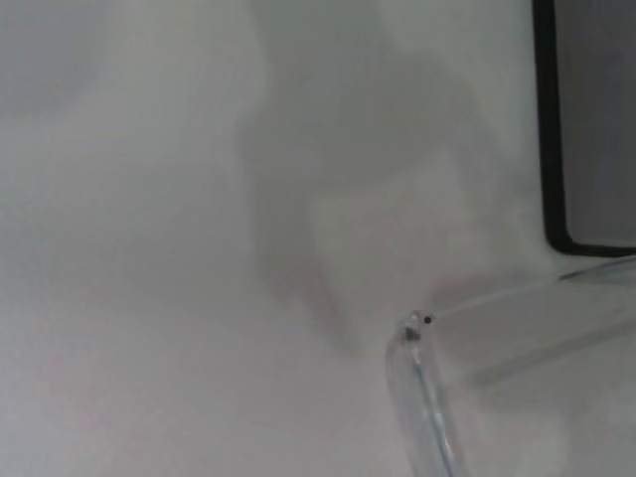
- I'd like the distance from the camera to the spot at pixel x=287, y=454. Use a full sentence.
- Measured from the camera, the spot at pixel x=287, y=454 is 223mm away.
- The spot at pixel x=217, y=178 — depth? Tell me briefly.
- The depth of the spot at pixel x=217, y=178 is 233mm.
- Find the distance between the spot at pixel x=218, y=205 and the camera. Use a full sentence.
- The distance between the camera and the spot at pixel x=218, y=205 comes out to 231mm.
